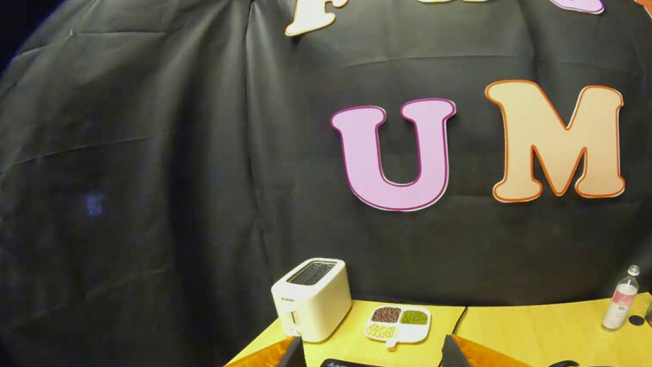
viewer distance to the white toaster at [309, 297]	52.8 cm
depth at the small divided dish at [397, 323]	55.9 cm
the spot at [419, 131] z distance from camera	57.1 cm
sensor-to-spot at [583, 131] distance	39.9 cm
